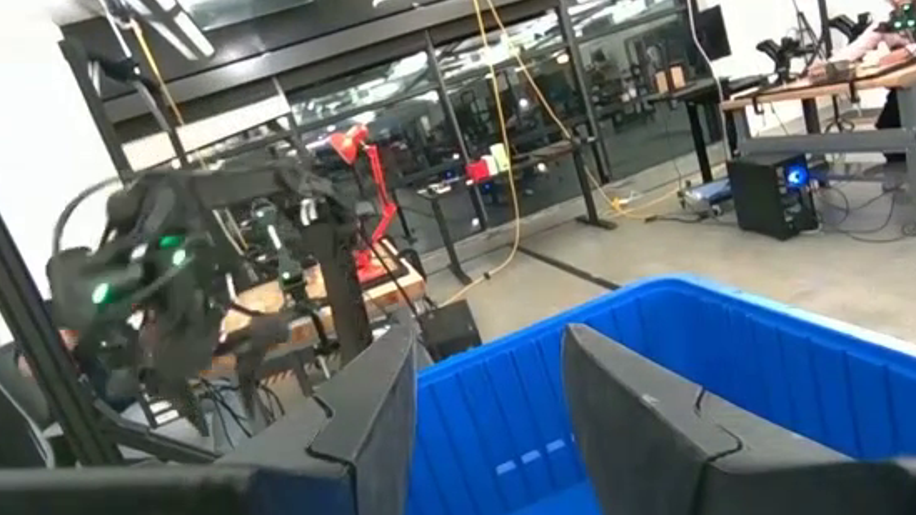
Question: How far should you strafe to line up with the bin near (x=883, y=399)?
Answer: 29.8 cm right

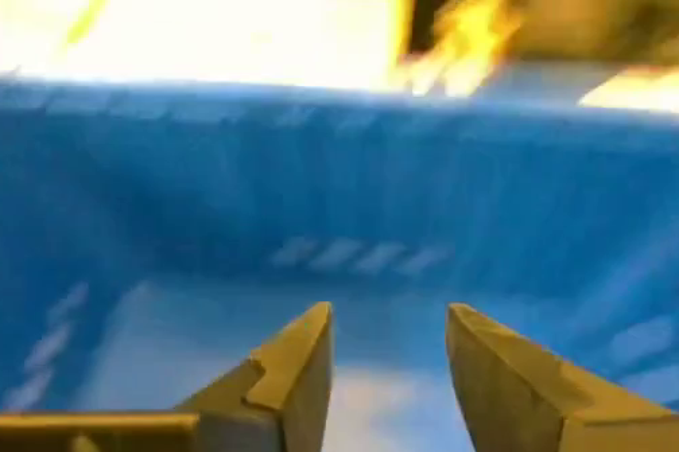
Question: How far should you strafe to line up with the bin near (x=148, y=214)?
Answer: 15.1 cm left

